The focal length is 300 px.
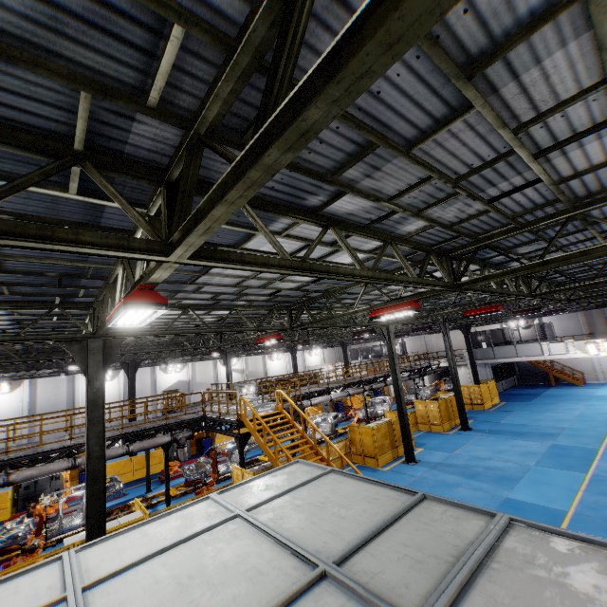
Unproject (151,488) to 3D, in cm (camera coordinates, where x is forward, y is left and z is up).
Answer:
(1861, 933, -1137)

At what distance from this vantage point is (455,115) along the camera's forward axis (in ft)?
11.3

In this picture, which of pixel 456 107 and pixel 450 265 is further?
pixel 450 265

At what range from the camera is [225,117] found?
9.51 feet

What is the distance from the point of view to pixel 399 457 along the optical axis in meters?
18.6

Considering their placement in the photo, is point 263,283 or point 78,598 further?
point 263,283

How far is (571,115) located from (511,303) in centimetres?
2787

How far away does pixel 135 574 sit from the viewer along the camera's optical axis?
11.4ft

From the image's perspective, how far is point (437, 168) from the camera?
4516 mm

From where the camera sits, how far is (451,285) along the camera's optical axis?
27.7 ft

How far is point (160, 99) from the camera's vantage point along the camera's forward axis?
282 centimetres

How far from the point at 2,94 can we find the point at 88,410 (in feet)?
28.0

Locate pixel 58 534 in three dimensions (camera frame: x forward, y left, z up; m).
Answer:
(13.60, 10.99, -10.35)

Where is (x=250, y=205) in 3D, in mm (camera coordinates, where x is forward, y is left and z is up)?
(4559, 791, 1474)

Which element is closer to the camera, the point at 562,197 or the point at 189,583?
the point at 189,583

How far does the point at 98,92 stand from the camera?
260 centimetres

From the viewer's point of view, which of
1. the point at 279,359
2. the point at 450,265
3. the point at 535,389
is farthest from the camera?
the point at 279,359

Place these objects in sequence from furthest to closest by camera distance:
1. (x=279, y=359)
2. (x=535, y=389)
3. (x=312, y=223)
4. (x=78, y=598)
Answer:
(x=279, y=359), (x=535, y=389), (x=312, y=223), (x=78, y=598)

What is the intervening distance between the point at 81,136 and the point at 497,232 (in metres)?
8.55

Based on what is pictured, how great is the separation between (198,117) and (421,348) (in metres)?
51.5

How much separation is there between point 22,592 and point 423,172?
7302mm

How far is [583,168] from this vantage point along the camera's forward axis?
505 cm

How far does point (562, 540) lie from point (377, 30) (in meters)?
4.72
